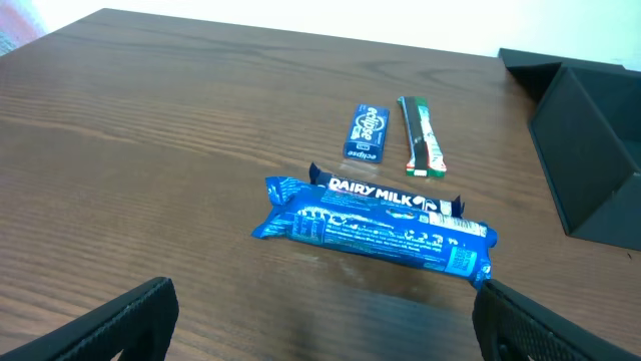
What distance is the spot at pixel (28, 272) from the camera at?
24.2 cm
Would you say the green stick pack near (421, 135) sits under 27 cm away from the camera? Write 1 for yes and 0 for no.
0
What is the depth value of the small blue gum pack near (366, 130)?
34.5 cm
